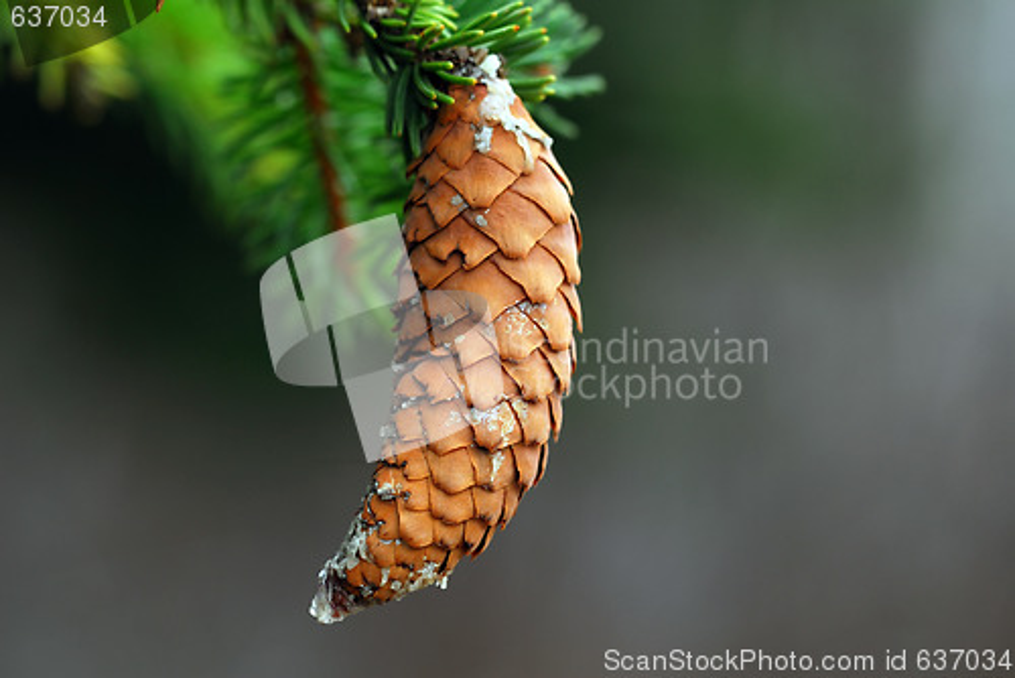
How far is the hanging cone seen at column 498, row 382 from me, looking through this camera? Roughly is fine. 27 cm
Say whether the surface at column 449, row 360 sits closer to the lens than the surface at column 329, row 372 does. Yes
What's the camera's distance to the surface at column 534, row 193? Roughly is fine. 28 cm
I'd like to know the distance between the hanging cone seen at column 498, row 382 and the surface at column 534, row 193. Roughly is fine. 4 cm
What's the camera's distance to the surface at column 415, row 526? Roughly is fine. 27 cm
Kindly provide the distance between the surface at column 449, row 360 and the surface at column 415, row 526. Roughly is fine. 4 cm
